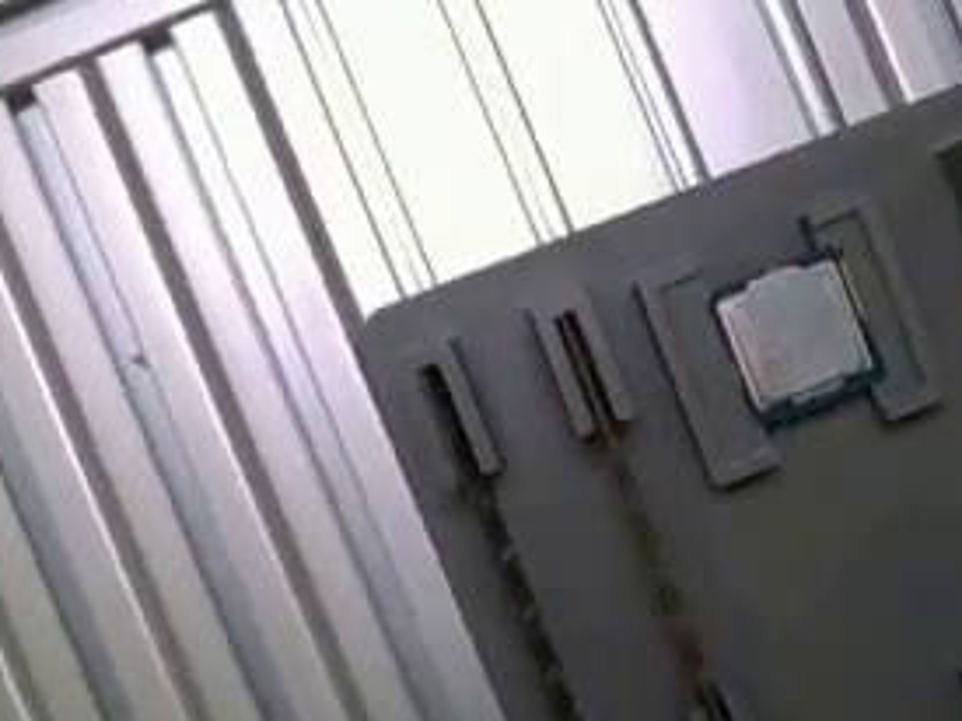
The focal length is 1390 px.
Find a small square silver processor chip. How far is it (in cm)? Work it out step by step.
Position in the image: (792, 323)
Edges: (771, 271), (821, 398)
Apparent size = sqrt((821 - 771)^2 + (398 - 271)^2) = 136 px
True size ≈ 3.5 cm
Depth = focal length * true size / apparent size = 1390 * 3.5 / 136 = 35.8 cm
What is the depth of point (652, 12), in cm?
36.9
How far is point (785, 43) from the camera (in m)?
0.369
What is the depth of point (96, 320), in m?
0.372
